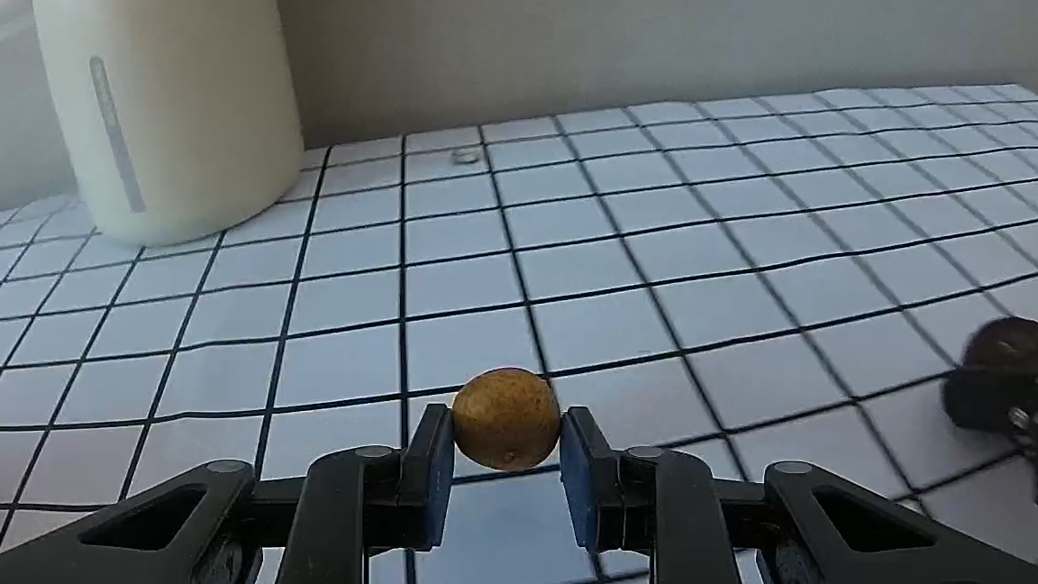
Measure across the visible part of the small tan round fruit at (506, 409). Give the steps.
Real span: about 2.3 cm
Edge pixels: (506, 368), (506, 471)
Span in pixels = 471 - 368 = 103 px
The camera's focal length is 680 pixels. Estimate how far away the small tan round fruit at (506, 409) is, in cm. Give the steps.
Distance from the camera = focal length * real span / span in pixels = 680 * 2.3 / 103 = 15.2 cm
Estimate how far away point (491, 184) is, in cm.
34.4
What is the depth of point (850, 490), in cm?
8.3
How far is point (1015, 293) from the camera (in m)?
0.228
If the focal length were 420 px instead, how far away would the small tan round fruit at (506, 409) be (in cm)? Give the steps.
Distance from the camera = focal length * real span / span in pixels = 420 * 2.3 / 103 = 9.4 cm
